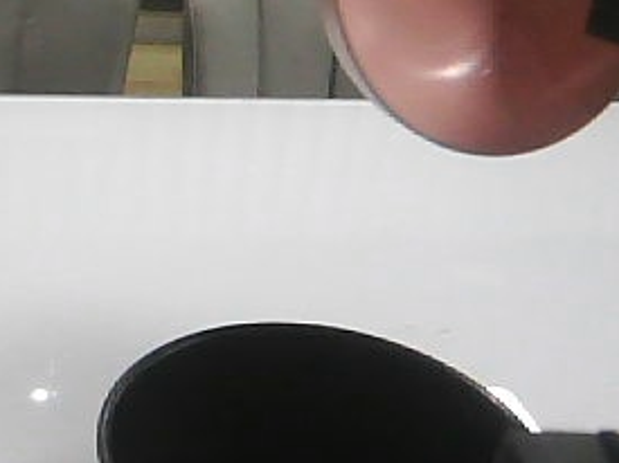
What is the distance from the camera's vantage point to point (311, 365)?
473 mm

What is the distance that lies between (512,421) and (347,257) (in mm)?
314

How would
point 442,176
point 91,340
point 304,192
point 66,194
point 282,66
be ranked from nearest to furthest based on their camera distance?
point 91,340, point 66,194, point 304,192, point 442,176, point 282,66

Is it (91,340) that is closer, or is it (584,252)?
(91,340)

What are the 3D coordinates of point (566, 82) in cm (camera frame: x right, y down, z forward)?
(9.3, -5.5, 41.5)

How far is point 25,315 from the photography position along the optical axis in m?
0.614

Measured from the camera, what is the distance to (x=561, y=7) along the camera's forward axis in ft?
1.382

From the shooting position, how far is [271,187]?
81.8cm

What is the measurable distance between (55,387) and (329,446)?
155 mm

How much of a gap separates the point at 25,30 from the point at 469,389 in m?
0.999

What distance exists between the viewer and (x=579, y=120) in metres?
0.406

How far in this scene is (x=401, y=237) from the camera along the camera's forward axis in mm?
779

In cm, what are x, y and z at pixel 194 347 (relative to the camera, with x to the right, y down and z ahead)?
(-4.8, 4.8, 45.6)

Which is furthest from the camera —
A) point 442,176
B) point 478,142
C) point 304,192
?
point 442,176

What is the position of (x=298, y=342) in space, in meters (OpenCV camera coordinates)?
(-0.005, 0.047, 0.471)

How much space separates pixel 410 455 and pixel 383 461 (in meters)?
0.014

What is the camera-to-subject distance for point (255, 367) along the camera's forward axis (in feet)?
1.553

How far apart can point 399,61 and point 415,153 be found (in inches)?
19.78

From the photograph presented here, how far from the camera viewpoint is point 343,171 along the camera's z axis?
0.863 meters

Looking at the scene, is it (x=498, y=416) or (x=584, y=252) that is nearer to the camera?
(x=498, y=416)

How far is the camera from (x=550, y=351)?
0.671m

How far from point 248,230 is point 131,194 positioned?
0.302 feet
